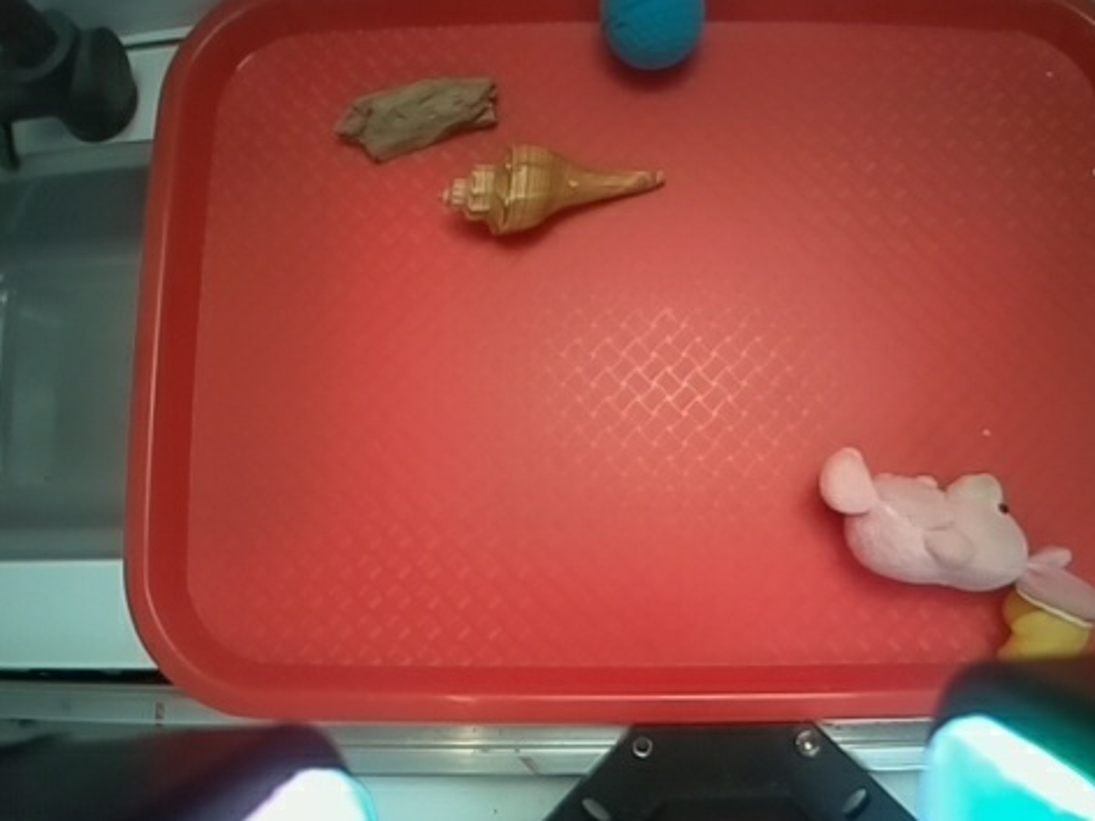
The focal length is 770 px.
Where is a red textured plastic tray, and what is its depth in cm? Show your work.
Pixel: (650, 611)
Edge pixels: (665, 77), (665, 720)
Size in the image = 720 - 77 = 643 px
Physical size ≈ 27.2 cm
Distance from the camera = focal length · physical size / size in the image = 770 · 27.2 / 643 = 32.6 cm
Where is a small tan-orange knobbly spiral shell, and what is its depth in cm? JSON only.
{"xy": [544, 184], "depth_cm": 31.0}
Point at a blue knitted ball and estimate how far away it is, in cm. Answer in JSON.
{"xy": [653, 15], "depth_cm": 30.7}
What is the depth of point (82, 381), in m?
0.338
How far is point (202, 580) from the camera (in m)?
0.309
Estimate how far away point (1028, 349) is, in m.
0.322
